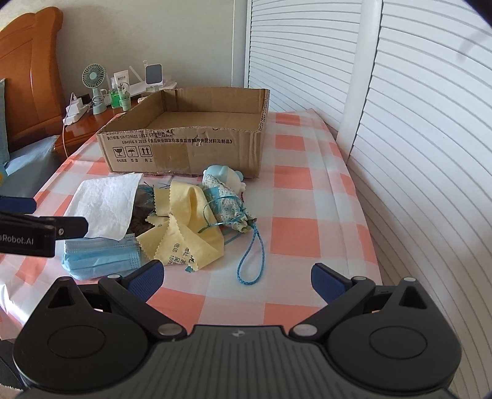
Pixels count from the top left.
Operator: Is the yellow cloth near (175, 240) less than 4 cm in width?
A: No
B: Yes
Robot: A
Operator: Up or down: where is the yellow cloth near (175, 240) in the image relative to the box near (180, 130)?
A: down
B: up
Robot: A
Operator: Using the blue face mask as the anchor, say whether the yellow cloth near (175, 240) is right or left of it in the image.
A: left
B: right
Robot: B
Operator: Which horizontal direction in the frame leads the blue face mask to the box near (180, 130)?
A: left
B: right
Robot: B
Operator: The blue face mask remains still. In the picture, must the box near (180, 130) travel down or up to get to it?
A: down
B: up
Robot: A
